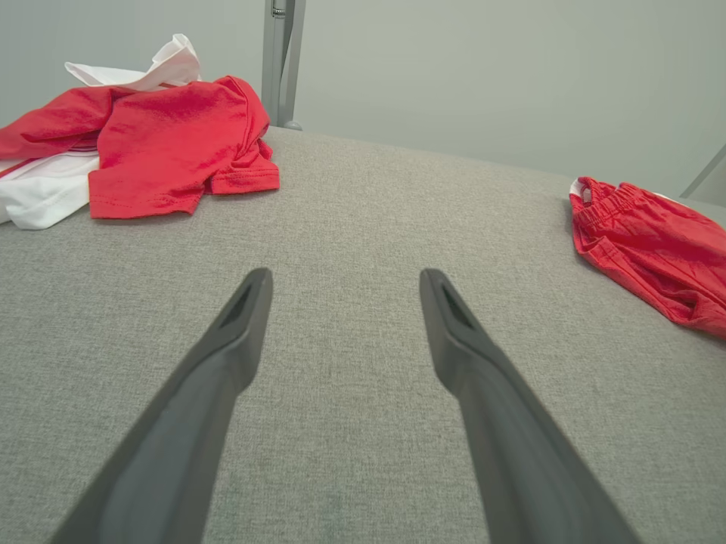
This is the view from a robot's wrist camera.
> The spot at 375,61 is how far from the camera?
Approx. 63.5 centimetres.
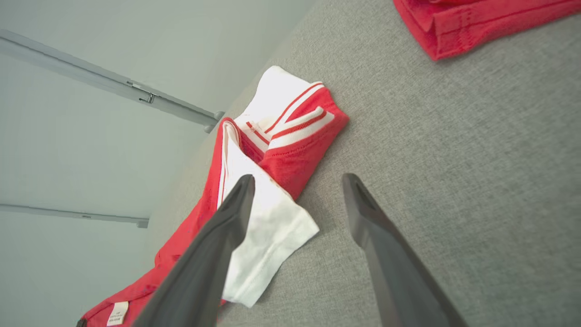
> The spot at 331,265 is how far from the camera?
Approx. 15.2 centimetres.
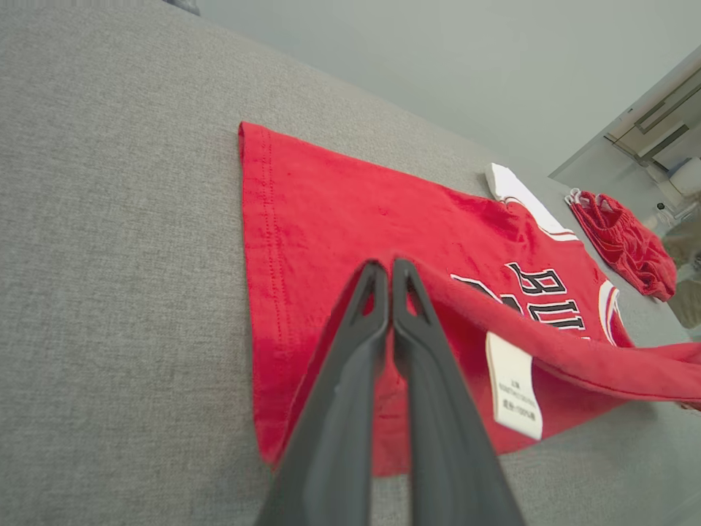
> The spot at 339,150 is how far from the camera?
Approx. 27.9 centimetres.
